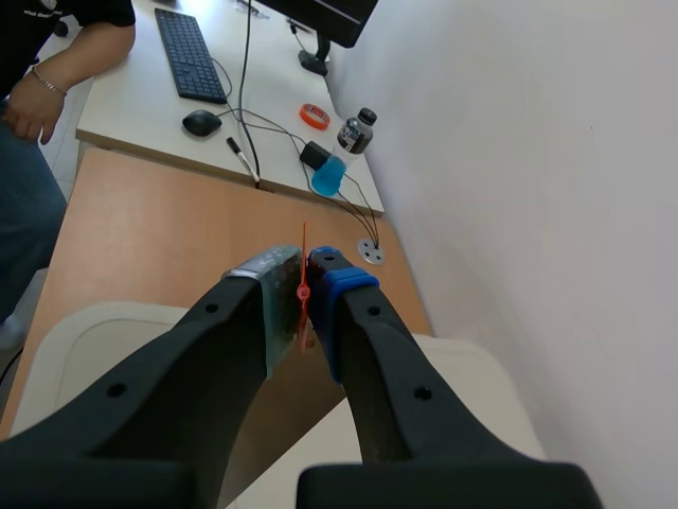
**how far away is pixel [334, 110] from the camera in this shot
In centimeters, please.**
Pixel [334, 110] sits about 128.4 centimeters away.

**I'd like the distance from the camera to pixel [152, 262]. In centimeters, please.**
It's about 66.7 centimeters away.

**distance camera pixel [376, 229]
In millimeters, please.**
1017 millimeters.

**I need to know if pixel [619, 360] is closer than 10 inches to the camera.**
Nope

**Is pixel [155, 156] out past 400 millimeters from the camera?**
Yep

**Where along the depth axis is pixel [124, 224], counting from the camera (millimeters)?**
Estimated at 683 millimeters.

